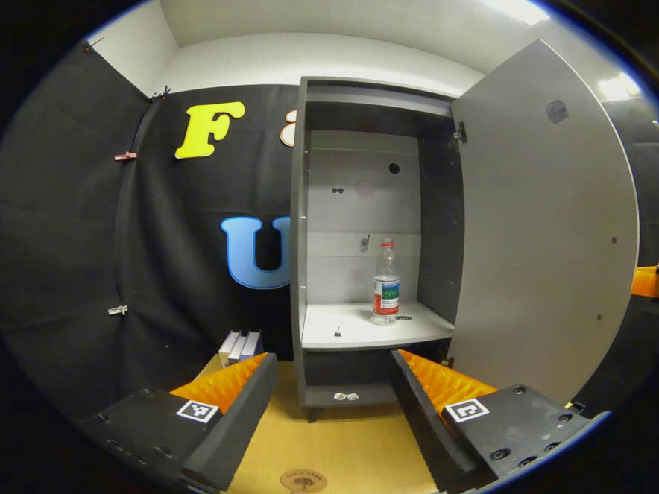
the bottle at pixel (385, 283) z-depth ... 534mm
lens-to-spot at pixel (444, 219) distance ... 574mm
the spot at pixel (284, 188) depth ... 890mm
the spot at pixel (457, 275) to the spot at pixel (477, 132) depth separation ... 140mm
